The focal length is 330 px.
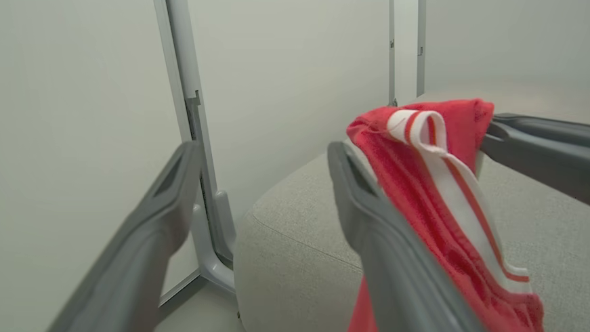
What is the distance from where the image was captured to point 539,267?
0.362 m

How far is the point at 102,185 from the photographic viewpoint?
0.587 m

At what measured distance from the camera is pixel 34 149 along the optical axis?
19.11 inches

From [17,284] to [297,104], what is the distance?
764 mm

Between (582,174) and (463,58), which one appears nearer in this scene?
(582,174)

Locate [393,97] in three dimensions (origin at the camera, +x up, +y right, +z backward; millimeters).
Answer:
(314, 454, -1519)

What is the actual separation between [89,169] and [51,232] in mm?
118

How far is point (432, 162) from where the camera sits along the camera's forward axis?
0.481 feet

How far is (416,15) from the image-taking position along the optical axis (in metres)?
1.279

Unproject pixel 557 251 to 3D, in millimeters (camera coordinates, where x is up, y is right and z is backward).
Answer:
(-91, 281, -375)

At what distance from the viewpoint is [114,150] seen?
1.931ft

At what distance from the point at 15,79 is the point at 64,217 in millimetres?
239

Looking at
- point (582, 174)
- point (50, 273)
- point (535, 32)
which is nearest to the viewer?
point (582, 174)

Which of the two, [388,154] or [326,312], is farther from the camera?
[326,312]

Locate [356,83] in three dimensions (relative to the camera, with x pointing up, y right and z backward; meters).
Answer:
(0.317, 0.237, -1.258)

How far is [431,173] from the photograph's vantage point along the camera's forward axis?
0.148 meters

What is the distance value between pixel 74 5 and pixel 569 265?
0.739m

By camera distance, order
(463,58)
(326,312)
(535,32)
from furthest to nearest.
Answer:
(463,58)
(535,32)
(326,312)

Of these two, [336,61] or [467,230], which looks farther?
[336,61]

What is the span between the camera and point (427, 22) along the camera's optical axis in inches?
49.30

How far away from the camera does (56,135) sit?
1.661 ft

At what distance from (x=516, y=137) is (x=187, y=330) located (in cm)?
79.3

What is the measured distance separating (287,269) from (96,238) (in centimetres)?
37.3
